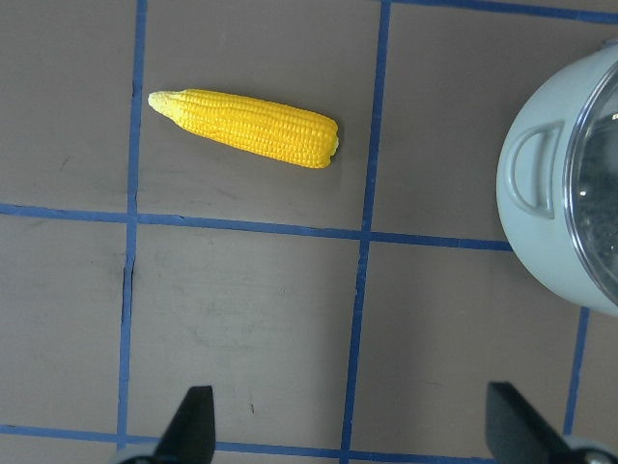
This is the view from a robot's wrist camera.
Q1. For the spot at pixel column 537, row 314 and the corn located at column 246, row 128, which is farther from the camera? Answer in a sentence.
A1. Between the spot at pixel column 537, row 314 and the corn located at column 246, row 128, the one lying at greater depth is the spot at pixel column 537, row 314.

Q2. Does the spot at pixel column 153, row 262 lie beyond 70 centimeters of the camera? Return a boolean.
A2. False

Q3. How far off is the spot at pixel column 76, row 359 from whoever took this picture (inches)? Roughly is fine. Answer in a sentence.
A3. The spot at pixel column 76, row 359 lies at roughly 18 inches from the camera.

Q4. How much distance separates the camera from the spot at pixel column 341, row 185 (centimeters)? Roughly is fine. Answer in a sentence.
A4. The estimated depth of the spot at pixel column 341, row 185 from the camera is 45 centimeters.

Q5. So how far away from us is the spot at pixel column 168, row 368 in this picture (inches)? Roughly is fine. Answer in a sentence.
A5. The z-distance from the camera to the spot at pixel column 168, row 368 is 18 inches.

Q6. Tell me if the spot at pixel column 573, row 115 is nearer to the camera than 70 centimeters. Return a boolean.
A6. True

